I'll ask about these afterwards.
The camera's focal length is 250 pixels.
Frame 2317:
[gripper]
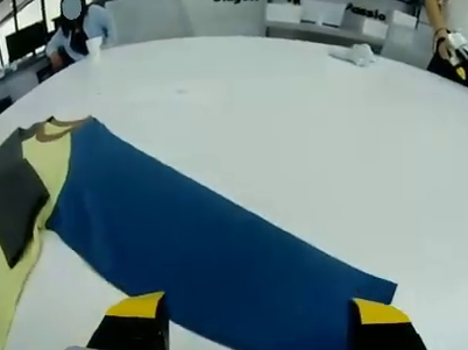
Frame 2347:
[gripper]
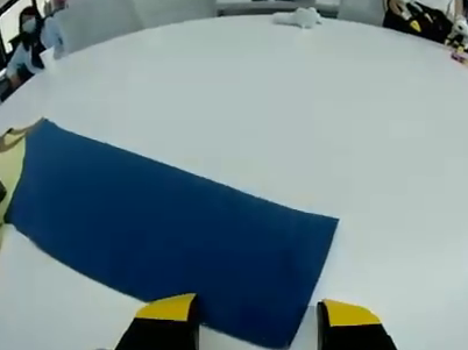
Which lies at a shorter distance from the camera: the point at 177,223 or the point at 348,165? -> the point at 177,223
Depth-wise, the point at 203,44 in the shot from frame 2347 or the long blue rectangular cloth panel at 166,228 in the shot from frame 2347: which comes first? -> the long blue rectangular cloth panel at 166,228 in the shot from frame 2347
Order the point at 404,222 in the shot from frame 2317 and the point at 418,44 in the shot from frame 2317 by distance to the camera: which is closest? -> the point at 404,222 in the shot from frame 2317
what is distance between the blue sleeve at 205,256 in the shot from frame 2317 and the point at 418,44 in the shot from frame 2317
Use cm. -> approx. 196.4 cm
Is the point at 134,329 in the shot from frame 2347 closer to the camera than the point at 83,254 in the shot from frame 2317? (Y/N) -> Y
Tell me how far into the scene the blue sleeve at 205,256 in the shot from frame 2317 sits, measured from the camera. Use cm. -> approx. 17.5 cm
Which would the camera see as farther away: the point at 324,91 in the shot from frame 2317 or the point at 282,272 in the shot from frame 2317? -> the point at 324,91 in the shot from frame 2317
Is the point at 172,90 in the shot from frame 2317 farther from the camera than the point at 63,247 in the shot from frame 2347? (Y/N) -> Y
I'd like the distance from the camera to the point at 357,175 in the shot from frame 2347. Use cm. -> approx. 18.0 cm
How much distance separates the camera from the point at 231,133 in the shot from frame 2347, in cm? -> approx. 23.3 cm
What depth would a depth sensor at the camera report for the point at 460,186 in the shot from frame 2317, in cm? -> approx. 21.9 cm
